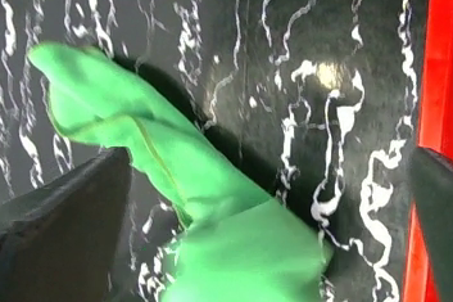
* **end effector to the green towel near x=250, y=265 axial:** 2.1 inches
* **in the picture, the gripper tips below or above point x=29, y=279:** above
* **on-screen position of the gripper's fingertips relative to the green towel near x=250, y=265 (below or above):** above
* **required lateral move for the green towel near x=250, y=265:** left
